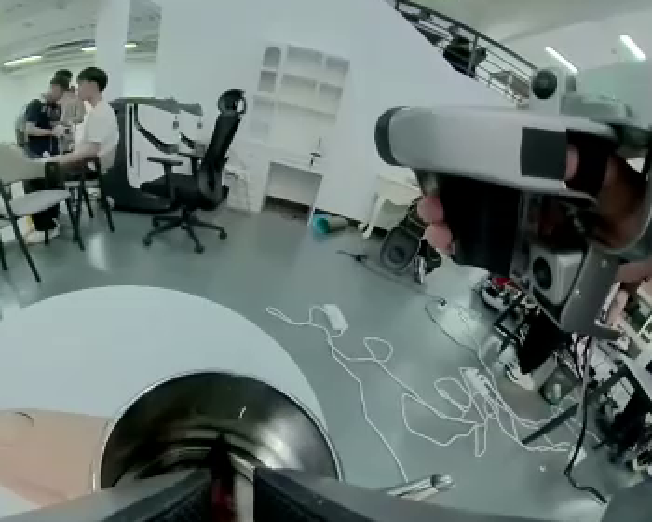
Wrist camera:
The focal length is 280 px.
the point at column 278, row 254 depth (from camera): 2.614 m
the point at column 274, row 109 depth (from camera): 3.466 m
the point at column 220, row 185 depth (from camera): 2.315 m
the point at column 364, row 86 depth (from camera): 3.544 m
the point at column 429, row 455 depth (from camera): 1.196 m
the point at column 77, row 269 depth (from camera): 1.484 m
